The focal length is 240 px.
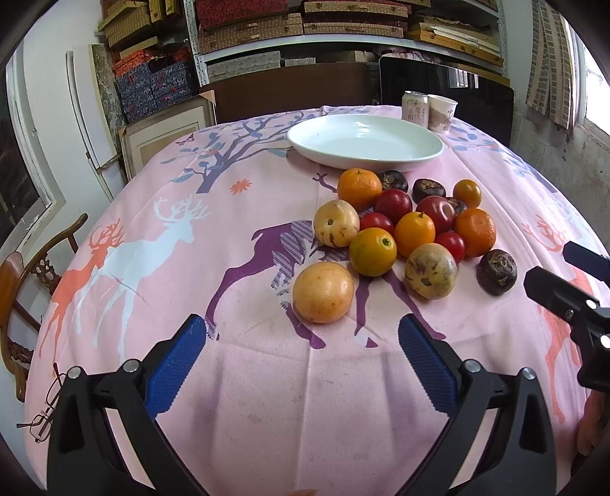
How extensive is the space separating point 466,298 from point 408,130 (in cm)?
35.4

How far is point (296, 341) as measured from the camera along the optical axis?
151 mm

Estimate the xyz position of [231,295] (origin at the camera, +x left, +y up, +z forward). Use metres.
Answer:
(0.057, -0.036, 0.182)

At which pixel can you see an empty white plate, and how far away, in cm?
(365, 142), 37.3 cm

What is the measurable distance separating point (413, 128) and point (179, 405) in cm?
51.3

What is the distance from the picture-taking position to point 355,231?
0.625 feet

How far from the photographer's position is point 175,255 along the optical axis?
0.728 ft

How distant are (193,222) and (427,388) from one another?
0.28 metres

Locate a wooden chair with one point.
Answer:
(9,280)

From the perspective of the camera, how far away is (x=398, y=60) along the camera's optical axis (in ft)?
6.70

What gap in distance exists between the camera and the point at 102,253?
227 mm

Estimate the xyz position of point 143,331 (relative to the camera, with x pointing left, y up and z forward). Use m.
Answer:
(0.132, -0.067, 0.156)

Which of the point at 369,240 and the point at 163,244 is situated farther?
the point at 163,244

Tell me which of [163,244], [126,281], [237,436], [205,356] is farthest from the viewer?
[163,244]

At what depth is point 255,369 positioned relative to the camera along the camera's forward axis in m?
0.14

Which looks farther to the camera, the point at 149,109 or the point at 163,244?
the point at 149,109

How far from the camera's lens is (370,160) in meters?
0.25

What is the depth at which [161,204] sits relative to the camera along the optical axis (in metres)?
0.29

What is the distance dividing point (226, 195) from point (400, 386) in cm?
28.5
